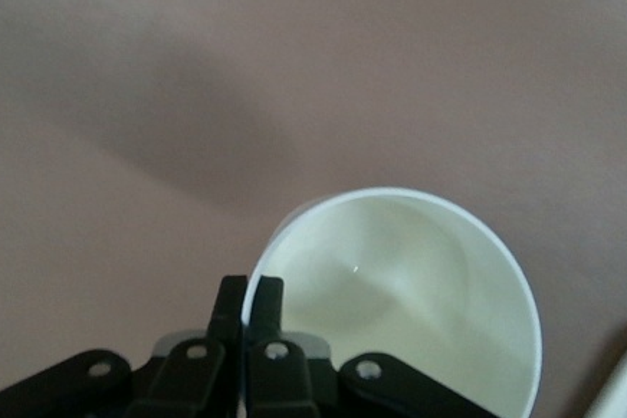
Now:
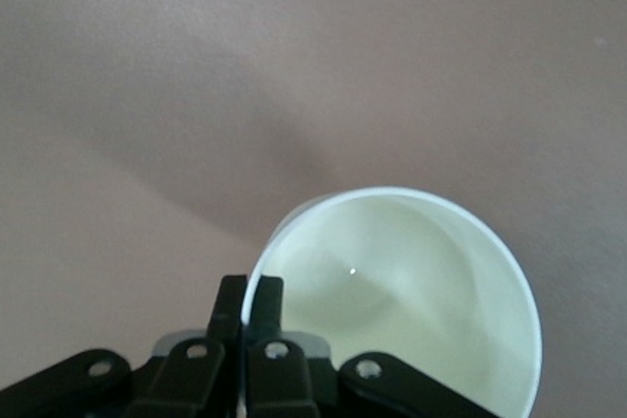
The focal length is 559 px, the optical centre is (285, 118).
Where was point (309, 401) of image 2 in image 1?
on the gripper
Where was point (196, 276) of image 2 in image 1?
out of view
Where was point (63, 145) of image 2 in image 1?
out of view
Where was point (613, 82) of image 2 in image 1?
out of view
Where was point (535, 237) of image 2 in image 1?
[236, 20]
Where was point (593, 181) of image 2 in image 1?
out of view
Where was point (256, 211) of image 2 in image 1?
out of view
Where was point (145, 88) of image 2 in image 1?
out of view
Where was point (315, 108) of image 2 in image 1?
out of view
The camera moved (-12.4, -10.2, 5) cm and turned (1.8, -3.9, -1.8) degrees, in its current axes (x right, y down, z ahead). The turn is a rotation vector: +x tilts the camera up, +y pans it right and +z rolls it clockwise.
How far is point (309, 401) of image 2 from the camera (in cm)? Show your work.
Same point in image 1: it moves with the camera, so can't triangulate
Depth by eye: about 9.5 cm
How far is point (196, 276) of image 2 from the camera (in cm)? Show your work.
Same point in image 1: out of view, so can't triangulate
Depth by eye: about 28.0 cm
